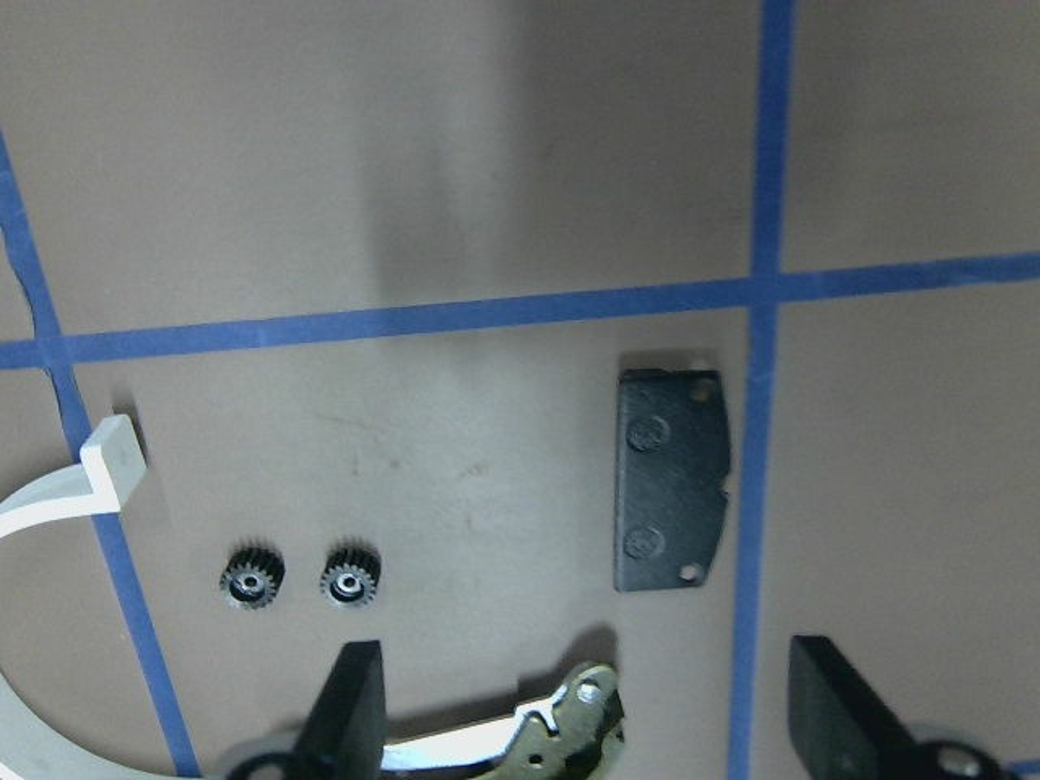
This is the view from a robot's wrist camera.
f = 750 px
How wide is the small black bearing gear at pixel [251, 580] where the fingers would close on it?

From the image, the width of the small black bearing gear at pixel [251, 580] is estimated at 0.022 metres.

